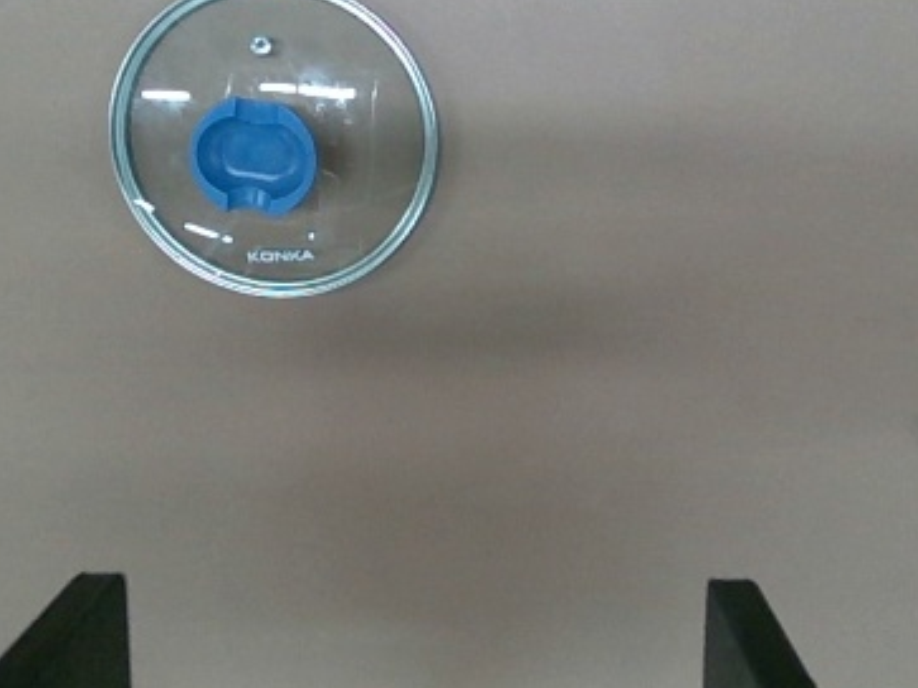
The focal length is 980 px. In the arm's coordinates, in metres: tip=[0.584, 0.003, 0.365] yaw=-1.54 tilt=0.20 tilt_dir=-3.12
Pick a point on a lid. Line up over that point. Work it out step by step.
Lid: pixel (274, 135)
Where the gripper would land: (463, 143)
Error right in the image ≈ -0.089 m
Error up in the image ≈ 0.016 m
Image right, in the arm's axes = (cos(yaw), sin(yaw)) = (cos(-1.54), sin(-1.54)) = (0.031, -1.000)
Image up, in the arm's axes = (-sin(yaw), cos(yaw)) = (1.000, 0.031)
Move = error right × image right + error up × image up = -0.089 × (0.031, -1.000) + 0.016 × (1.000, 0.031) = (0.013, 0.089) m
Goal = tip + move = (0.584, 0.003) + (0.013, 0.089) = (0.597, 0.092) m
Length of the move = √(0.013² + 0.089²) = 0.090 m
Lined up before the move (within 0.02 m)? 0.090 ≥ 0.02, so no
